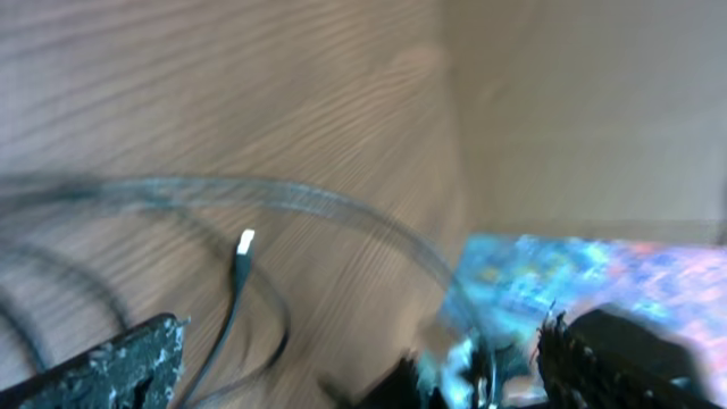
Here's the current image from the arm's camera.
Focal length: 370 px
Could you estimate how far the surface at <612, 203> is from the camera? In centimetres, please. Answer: 69.3 centimetres
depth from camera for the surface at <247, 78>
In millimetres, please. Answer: 273 millimetres
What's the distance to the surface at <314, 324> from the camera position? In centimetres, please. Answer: 34.4 centimetres
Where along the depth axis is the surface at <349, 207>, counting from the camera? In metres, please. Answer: 0.397 metres
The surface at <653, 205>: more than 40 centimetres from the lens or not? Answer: yes
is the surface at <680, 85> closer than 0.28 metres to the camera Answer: no
